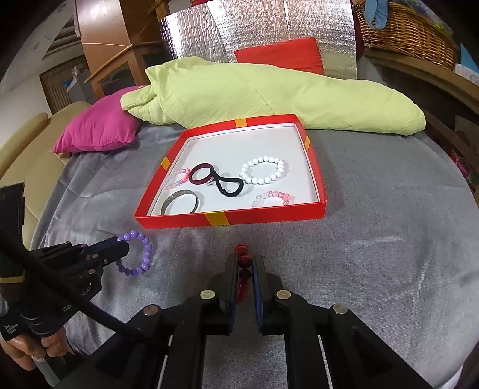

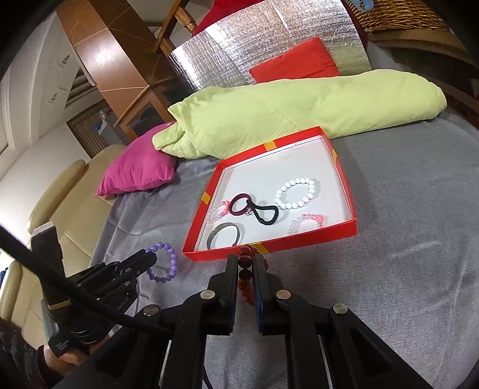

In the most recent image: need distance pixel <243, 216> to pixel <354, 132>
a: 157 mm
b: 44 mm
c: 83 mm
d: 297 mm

d

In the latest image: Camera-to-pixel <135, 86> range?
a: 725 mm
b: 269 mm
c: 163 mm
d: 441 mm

a

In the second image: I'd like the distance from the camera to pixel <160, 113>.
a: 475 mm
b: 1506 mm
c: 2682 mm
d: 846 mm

d

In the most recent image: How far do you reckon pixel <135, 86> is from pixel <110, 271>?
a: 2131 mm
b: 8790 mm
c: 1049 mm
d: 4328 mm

c

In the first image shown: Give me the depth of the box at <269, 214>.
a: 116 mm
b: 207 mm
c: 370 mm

b

